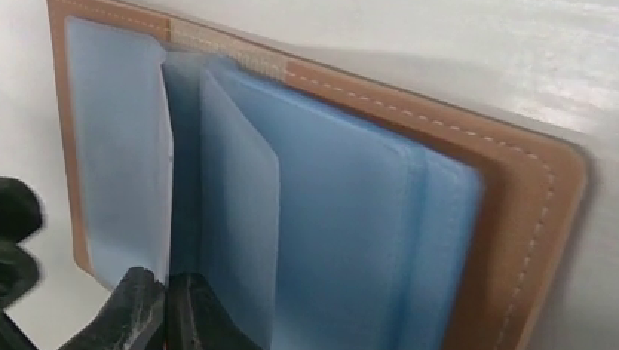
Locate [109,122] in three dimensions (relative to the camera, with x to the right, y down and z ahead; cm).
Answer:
(-6.3, -1.7, 19.4)

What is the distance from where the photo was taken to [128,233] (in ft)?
0.671

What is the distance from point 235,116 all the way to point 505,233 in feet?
0.197

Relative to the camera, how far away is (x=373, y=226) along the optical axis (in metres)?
0.125

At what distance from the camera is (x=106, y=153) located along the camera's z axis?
0.202 m

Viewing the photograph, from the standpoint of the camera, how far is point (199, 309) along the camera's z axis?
0.359ft

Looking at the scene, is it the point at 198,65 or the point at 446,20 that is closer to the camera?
the point at 446,20

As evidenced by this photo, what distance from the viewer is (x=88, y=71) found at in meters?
0.195

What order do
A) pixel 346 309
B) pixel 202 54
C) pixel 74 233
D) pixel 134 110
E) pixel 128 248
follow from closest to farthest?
pixel 346 309 → pixel 202 54 → pixel 134 110 → pixel 128 248 → pixel 74 233

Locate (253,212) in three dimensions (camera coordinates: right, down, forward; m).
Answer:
(-0.013, 0.008, 0.141)

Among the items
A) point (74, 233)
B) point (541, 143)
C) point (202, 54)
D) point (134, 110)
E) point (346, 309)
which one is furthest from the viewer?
point (74, 233)

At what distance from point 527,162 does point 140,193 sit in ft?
0.394

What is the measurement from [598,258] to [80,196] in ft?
0.565

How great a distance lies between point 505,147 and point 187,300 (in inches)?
2.36

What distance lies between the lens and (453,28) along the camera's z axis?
0.112 m

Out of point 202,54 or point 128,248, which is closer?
point 202,54

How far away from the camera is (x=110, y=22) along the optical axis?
181 mm

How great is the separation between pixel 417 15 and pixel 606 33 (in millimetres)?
30

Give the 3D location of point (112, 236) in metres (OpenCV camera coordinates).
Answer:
(-0.068, 0.021, 0.214)

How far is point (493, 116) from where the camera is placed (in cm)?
11.1

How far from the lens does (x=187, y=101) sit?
15.2 centimetres

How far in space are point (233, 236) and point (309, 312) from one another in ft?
0.078

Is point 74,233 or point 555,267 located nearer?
point 555,267
